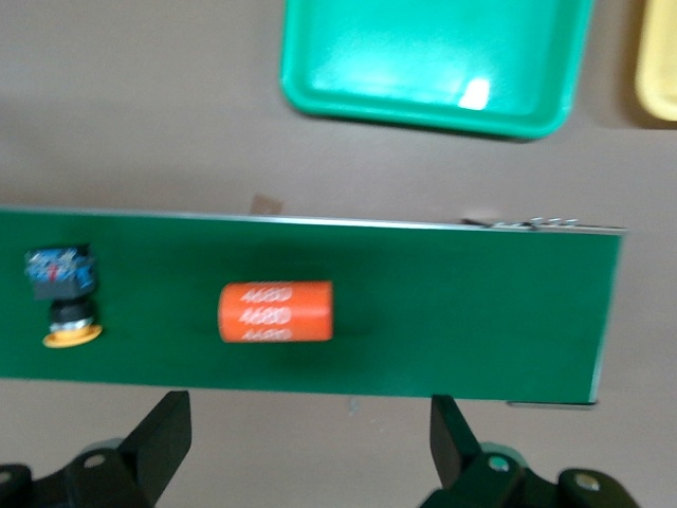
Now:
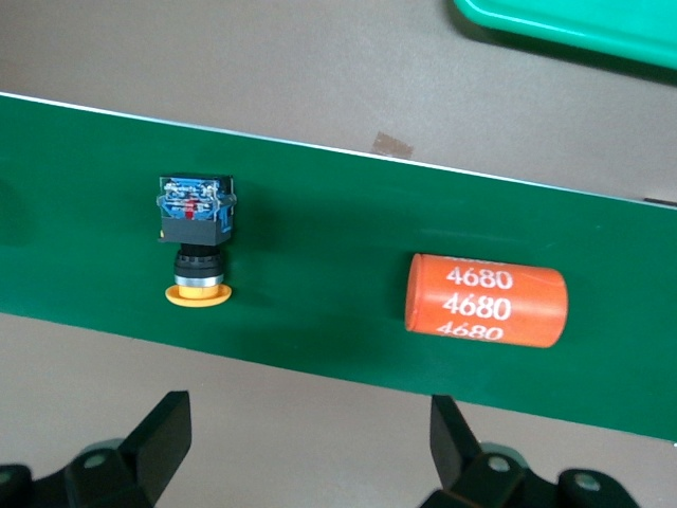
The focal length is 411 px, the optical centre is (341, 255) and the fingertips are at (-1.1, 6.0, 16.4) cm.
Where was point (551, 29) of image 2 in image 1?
[360, 110]
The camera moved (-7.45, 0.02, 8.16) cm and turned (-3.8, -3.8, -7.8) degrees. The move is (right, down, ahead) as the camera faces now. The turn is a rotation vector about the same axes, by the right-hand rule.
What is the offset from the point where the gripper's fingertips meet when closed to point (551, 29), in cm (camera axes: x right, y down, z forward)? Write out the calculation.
Same point in image 1: (360, 110)
Lens distortion: small
Corrected for the turn = (360, 110) rotated by (3.8, 3.8, 7.8) degrees = (410, 83)
Shift in x = 410 - 551 = -141 px
Pixels from centre = 410 - 341 = 69 px
Depth = (focal length · move right - pixels from centre · move ahead) / shift = (411 · (-7.45) - 69 · 8.16) / (-141) = (-3061.95 - 563.04) / (-141) = -3624.99 / (-141) = 25.7 cm
Right of the camera ≈ 13.3 cm
Down from the camera ≈ -14.4 cm
From the fingertips = (right, down, depth) - fingertips = (13.3, -14.4, 25.7) - (-1.1, 6.0, 16.4) = (14.4, -20.4, 9.3) cm
Between the fingers? no
